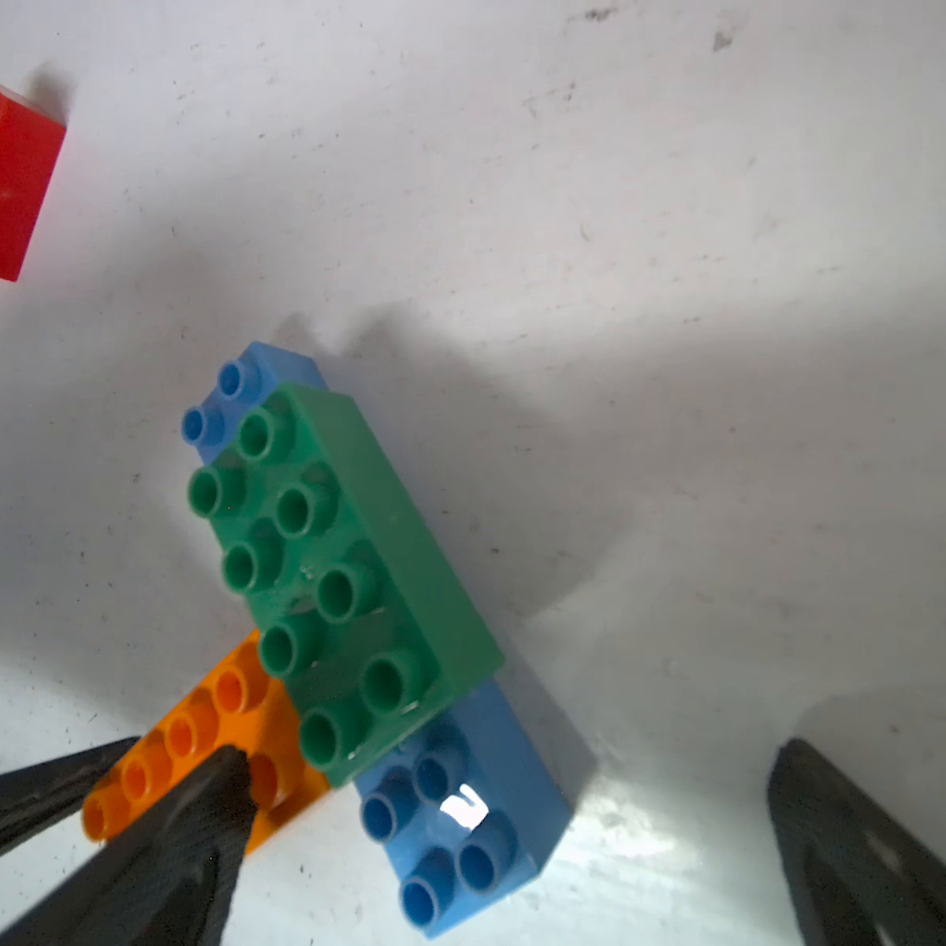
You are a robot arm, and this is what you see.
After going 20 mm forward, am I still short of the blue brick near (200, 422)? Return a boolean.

True

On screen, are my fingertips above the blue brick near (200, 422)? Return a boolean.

False.

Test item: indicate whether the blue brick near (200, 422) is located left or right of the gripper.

Left.

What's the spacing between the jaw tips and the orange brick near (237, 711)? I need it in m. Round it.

0.05 m.

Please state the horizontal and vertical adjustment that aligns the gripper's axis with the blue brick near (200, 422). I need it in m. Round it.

Left by 0.08 m and up by 0.04 m.

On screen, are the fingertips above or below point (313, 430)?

Below.

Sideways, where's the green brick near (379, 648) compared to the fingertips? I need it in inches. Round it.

Left by 1 in.

